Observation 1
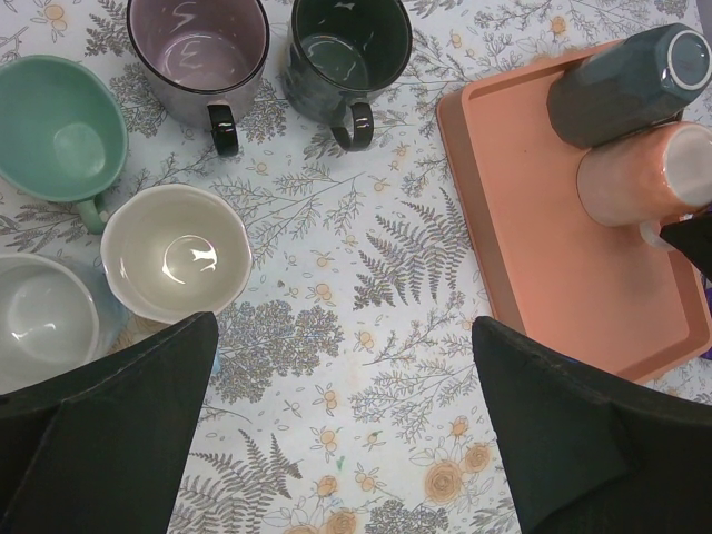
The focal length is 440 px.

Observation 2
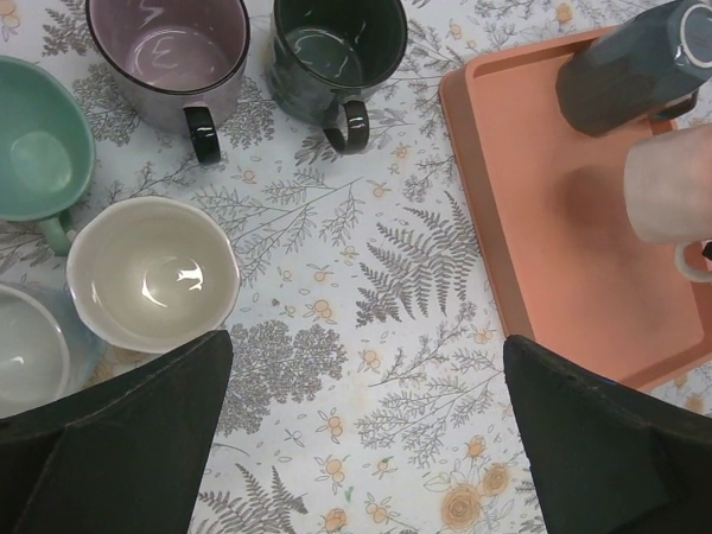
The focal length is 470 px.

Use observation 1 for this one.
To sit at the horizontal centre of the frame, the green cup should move right.
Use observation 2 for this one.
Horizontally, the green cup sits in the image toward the left.
